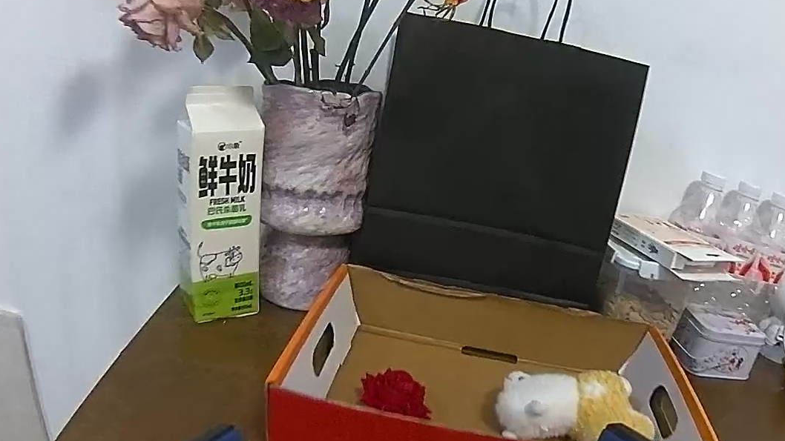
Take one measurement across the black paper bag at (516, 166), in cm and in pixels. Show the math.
Actual size ≈ 25.0 cm
Opposite edges: (375, 136), (620, 188)
Apparent size = √((620 - 375)² + (188 - 136)²) = 250 px
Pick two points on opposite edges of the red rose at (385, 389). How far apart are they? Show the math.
Actual size ≈ 5.2 cm
Opposite edges: (362, 385), (424, 396)
Apparent size = √((424 - 362)² + (396 - 385)²) = 63 px
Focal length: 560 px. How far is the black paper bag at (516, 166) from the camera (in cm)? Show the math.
Distance = focal length · actual size / apparent size = 560 · 25.0 / 250 = 56.0 cm
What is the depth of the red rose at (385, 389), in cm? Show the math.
Distance = focal length · actual size / apparent size = 560 · 5.2 / 63 = 46.2 cm
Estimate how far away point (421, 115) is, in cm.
52.1
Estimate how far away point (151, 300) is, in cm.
71.8
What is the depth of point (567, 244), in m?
0.559
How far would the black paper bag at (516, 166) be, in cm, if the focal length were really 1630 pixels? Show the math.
Distance = focal length · actual size / apparent size = 1630 · 25.0 / 250 = 163.0 cm
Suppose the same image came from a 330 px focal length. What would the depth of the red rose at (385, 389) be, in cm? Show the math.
Distance = focal length · actual size / apparent size = 330 · 5.2 / 63 = 27.2 cm
